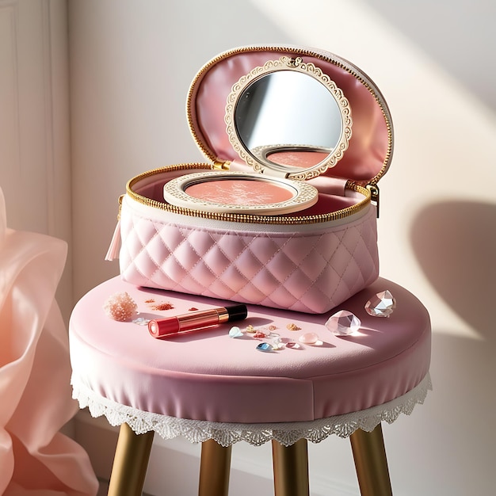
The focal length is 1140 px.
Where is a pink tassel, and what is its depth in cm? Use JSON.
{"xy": [114, 244], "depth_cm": 97.2}
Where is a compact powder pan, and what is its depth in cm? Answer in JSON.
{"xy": [239, 193], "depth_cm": 94.1}
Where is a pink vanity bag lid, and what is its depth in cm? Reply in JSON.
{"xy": [337, 68], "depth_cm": 94.2}
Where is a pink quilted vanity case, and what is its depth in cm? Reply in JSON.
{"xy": [266, 186], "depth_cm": 96.5}
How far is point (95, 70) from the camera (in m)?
1.197
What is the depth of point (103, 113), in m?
1.207
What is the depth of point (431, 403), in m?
1.112
